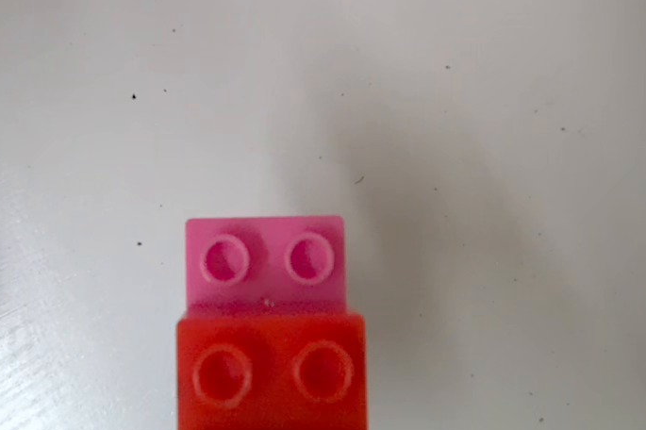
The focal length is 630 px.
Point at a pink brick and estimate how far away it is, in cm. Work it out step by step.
Position in the image: (260, 261)
Opposite edges: (186, 265), (345, 263)
Size in the image = √((345 − 186)² + (265 − 263)²) = 159 px
Actual size ≈ 2.8 cm
Depth = focal length × actual size ÷ size in the image = 630 × 2.8 ÷ 159 = 11.1 cm
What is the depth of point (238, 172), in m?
0.22
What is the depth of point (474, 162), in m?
0.22
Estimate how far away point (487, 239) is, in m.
0.22
